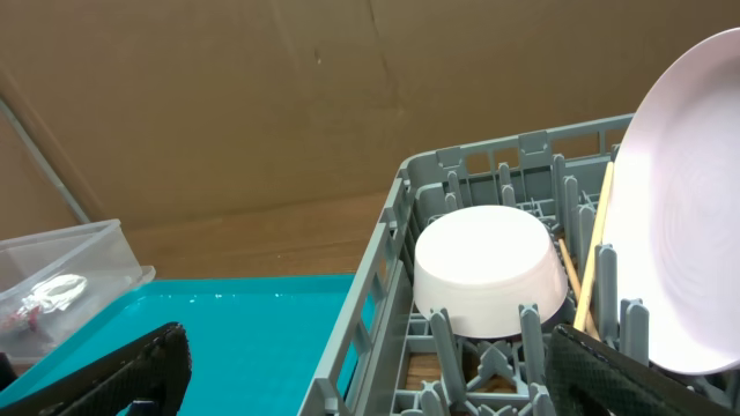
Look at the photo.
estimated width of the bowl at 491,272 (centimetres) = 11
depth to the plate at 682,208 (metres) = 0.24
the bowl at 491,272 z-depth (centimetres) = 25
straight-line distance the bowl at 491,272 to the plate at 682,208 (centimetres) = 13
